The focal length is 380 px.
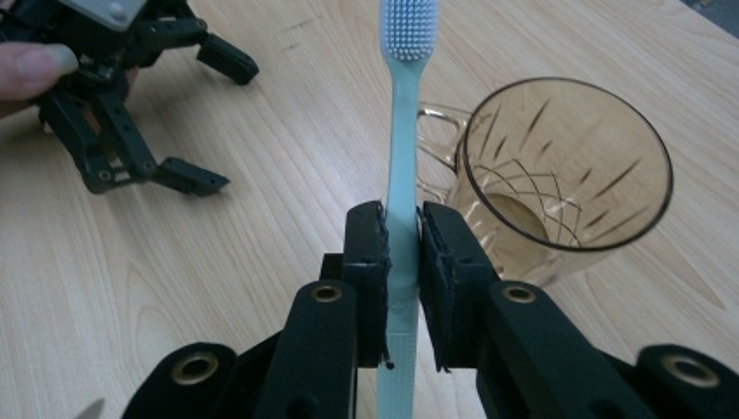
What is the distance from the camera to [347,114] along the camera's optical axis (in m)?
0.279

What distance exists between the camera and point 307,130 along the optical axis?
0.901 ft

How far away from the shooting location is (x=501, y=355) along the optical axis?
6.7 cm

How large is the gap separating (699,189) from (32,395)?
0.416 m

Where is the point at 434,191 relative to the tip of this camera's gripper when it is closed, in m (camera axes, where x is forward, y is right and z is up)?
(0.135, 0.034, 0.018)

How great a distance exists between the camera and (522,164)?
0.216 meters

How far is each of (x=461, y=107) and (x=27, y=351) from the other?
31.0cm

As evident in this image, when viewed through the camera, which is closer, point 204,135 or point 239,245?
point 239,245

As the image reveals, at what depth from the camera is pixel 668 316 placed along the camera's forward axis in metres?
0.213

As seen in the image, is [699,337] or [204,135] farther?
[204,135]

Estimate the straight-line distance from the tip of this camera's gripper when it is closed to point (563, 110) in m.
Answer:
0.111

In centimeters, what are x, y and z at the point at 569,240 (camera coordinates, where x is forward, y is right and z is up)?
(21.2, 11.3, -1.7)

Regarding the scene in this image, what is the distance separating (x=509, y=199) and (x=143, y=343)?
0.235m

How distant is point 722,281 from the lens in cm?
22.1

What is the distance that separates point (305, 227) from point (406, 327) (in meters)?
0.153

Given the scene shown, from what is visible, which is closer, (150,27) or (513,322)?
(513,322)

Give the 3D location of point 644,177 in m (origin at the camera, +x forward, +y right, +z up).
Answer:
(0.151, 0.110, 0.013)

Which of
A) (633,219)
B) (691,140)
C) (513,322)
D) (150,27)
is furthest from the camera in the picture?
(691,140)

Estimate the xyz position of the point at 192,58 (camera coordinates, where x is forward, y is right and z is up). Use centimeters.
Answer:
(30.7, -14.3, 12.3)

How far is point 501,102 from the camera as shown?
0.536 feet

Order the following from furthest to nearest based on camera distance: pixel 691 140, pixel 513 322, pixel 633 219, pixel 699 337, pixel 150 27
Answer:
pixel 691 140, pixel 150 27, pixel 699 337, pixel 633 219, pixel 513 322

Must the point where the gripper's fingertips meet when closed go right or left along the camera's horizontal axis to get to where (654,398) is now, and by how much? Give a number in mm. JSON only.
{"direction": "right", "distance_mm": 32}

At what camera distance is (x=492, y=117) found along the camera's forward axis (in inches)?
6.76

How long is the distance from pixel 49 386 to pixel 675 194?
39.0 centimetres

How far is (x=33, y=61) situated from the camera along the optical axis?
6.87 inches

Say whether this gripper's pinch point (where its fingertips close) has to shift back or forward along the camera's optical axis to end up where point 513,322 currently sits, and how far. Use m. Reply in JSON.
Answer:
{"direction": "back", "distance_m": 0.050}

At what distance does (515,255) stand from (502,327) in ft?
0.311
